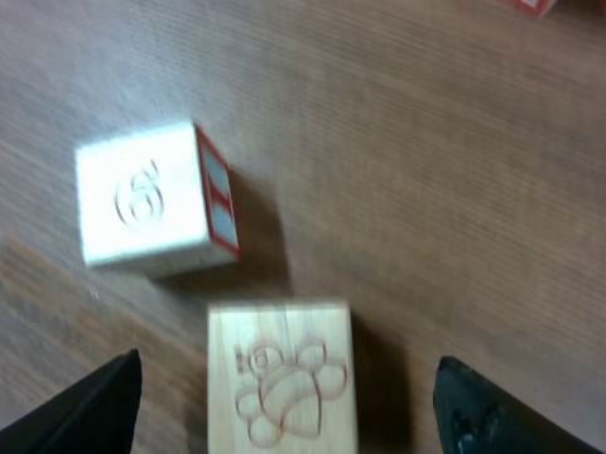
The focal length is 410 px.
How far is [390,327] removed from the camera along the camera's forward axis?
0.110 metres

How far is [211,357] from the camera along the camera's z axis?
0.274 ft

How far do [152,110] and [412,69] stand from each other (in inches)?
3.28

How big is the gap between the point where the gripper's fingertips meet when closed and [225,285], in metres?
0.034

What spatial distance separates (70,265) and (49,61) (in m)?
0.075

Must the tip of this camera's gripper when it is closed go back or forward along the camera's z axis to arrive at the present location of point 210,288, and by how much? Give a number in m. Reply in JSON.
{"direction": "forward", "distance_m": 0.023}

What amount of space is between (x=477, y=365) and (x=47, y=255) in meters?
0.129

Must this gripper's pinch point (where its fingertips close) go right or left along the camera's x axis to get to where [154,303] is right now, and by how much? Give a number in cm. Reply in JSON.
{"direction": "left", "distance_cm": 4.0}

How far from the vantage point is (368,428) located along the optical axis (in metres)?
0.106

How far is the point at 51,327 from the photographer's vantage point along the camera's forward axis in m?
0.120

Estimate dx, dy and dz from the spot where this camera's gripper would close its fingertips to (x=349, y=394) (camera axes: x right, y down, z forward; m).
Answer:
(0.013, -0.002, -0.015)

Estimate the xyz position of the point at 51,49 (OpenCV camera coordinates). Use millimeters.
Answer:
(-90, -63, 141)

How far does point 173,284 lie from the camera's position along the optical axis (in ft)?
0.389

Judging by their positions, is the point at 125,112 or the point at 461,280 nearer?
the point at 461,280

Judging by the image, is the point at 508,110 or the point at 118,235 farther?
the point at 508,110

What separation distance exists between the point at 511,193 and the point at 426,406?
0.062 meters

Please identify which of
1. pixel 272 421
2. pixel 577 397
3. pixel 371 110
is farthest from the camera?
pixel 371 110

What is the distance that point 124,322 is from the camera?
0.118 metres

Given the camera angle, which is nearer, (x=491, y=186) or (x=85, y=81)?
(x=491, y=186)

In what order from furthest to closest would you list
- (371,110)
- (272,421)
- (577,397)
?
1. (371,110)
2. (577,397)
3. (272,421)

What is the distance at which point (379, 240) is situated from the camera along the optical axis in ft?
0.379

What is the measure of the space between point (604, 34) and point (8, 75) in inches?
7.65

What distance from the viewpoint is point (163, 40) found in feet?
0.449

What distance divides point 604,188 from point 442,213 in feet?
0.141

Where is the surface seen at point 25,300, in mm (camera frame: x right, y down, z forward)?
(-86, 23, 122)

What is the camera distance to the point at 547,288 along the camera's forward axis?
10.9 cm

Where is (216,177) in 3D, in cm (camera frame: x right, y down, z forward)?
(-2.2, -1.3, 10.5)
